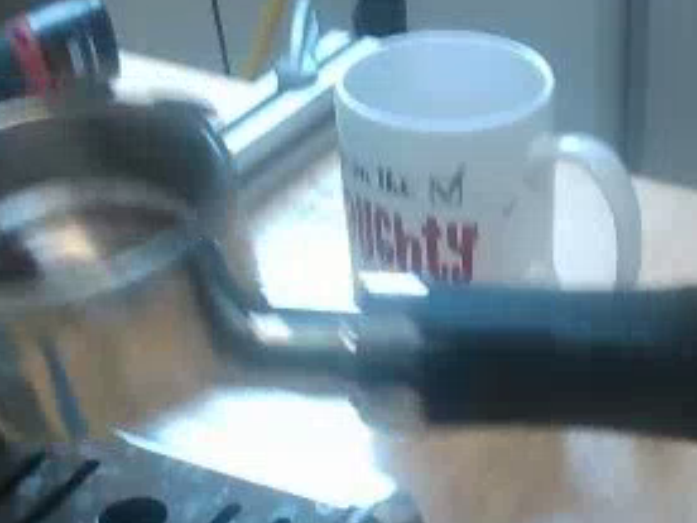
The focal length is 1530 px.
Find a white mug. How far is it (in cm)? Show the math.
Pixel: (453, 147)
Opposite edges: (341, 155), (616, 159)
Size in pixels = √((616 - 341)² + (159 - 155)²) = 275 px
Physical size ≈ 10.1 cm
Distance from the camera = focal length × physical size / size in pixels = 1530 × 10.1 / 275 = 56.2 cm
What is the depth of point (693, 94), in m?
1.424
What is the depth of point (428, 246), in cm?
56.0
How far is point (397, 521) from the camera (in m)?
0.427
